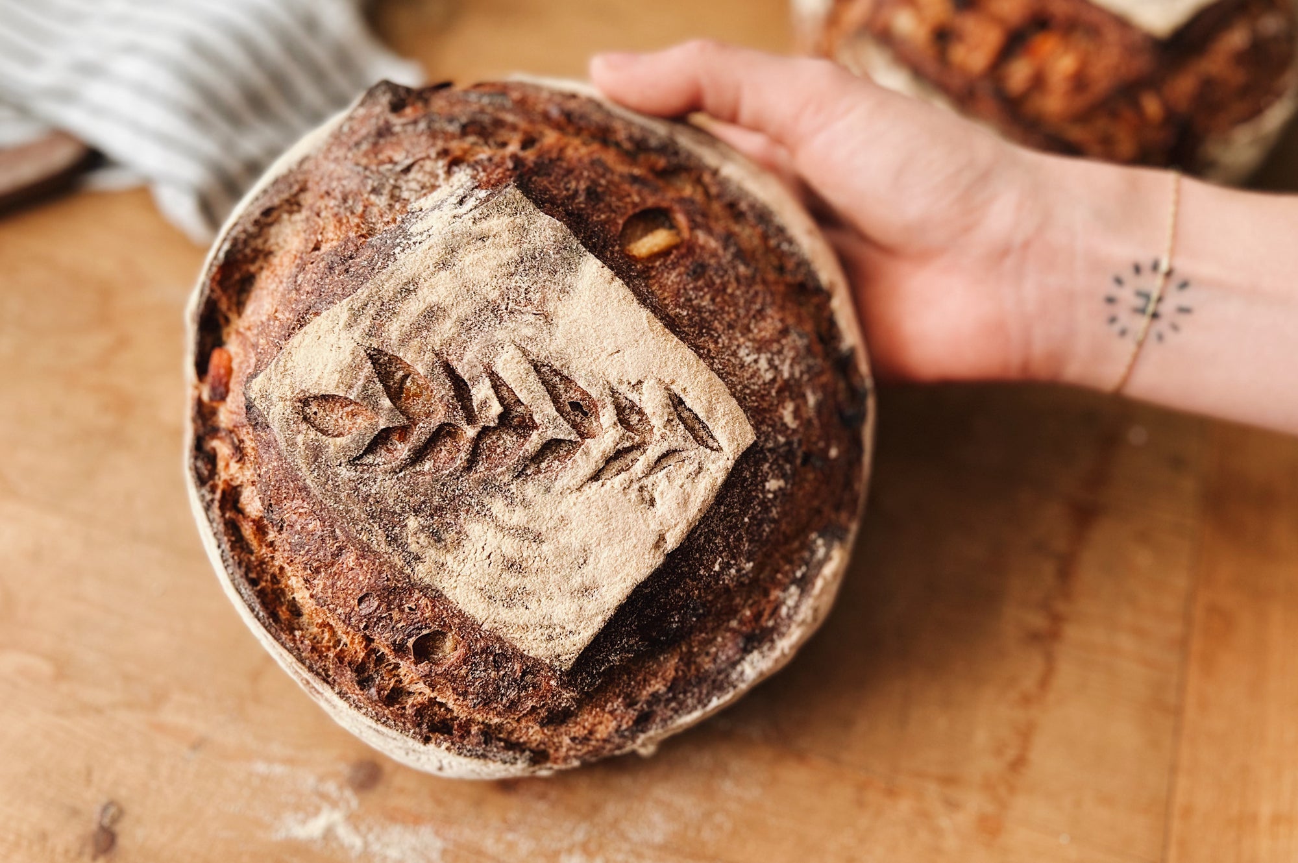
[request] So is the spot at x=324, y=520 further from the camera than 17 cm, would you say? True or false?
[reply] true
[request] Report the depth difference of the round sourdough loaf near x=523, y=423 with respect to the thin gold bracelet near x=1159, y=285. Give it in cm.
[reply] -7.3 cm, approximately.
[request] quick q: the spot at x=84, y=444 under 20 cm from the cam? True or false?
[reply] false
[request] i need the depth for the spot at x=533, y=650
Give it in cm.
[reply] The spot at x=533, y=650 sits about 29.5 cm away.
